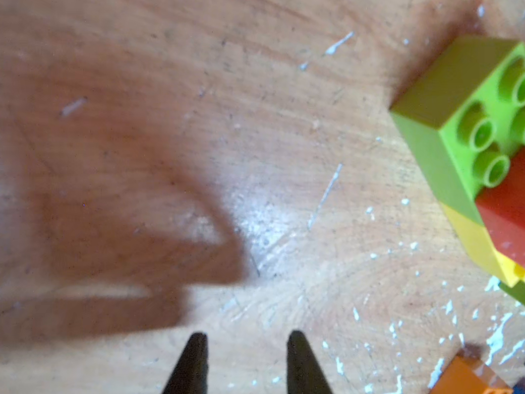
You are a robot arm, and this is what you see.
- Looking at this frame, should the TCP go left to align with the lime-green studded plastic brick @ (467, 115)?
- No.
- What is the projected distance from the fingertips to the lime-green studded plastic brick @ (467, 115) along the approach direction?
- Around 2.3 centimeters.
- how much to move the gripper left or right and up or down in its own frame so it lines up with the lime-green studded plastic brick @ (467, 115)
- 6.0 centimeters to the right, 5.8 centimeters up.
